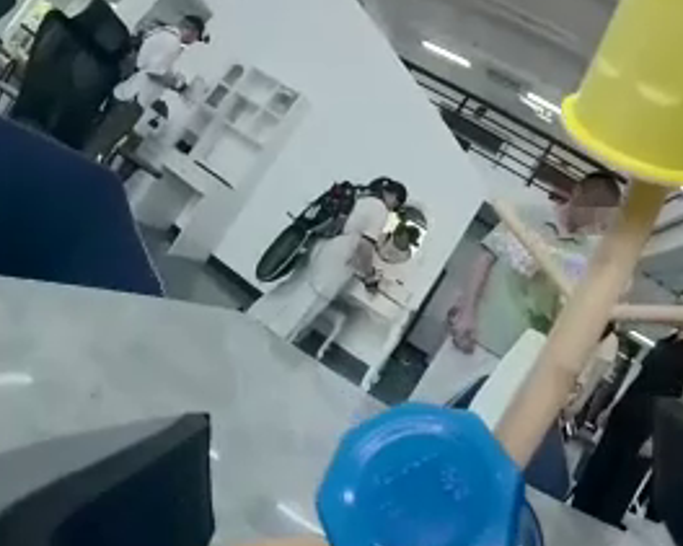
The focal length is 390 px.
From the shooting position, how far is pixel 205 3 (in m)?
3.98

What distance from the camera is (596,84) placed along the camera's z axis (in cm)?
11.7

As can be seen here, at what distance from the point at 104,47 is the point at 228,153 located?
2.28m

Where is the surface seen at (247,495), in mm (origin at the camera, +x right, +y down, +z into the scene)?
(-68, 151, 258)

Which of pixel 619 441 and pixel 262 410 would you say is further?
pixel 619 441

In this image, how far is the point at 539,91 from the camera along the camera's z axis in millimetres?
6632

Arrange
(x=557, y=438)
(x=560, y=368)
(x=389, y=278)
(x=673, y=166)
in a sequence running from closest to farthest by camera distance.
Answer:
(x=673, y=166) → (x=560, y=368) → (x=557, y=438) → (x=389, y=278)

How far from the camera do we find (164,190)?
11.839 feet

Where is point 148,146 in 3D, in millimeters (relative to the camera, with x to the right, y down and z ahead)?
(-1899, -1165, 3626)

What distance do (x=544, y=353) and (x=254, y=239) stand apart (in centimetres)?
365.8

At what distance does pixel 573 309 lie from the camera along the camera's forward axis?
0.15 meters

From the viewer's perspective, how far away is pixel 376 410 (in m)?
0.57

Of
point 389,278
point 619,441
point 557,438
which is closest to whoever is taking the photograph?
point 557,438

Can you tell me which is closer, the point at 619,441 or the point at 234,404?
the point at 234,404

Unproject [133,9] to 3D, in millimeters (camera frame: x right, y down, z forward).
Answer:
(-2282, -2589, 3430)

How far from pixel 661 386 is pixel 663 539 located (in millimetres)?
1007

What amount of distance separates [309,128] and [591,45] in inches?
203.63

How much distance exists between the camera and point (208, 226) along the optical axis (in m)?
3.52

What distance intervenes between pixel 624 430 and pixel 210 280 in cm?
317.7

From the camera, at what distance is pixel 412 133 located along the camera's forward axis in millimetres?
3530

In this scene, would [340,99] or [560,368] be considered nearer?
[560,368]

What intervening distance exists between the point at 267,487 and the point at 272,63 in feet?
13.94

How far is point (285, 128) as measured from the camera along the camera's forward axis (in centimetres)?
358.9
